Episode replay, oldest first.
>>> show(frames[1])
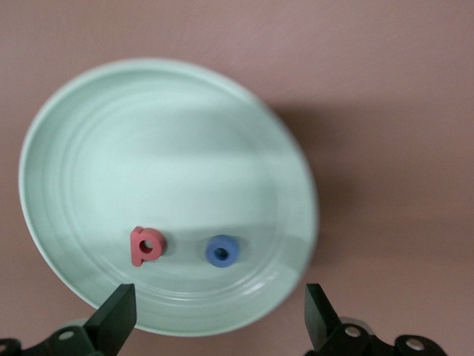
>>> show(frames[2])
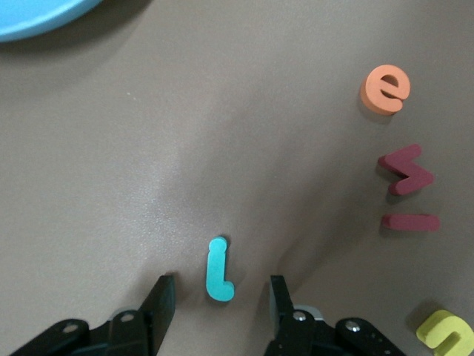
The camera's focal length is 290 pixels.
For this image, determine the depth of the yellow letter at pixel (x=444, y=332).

15.4cm from the camera.

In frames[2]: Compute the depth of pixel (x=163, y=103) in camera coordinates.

16.2cm, roughly.

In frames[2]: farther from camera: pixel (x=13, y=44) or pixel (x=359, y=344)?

Probably pixel (x=13, y=44).

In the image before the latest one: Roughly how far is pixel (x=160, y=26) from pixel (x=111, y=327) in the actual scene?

Best guess: 16.3cm.

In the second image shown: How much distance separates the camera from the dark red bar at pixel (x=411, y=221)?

Maybe 15.7cm.

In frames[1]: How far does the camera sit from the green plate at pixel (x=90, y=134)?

Maybe 19.1cm.

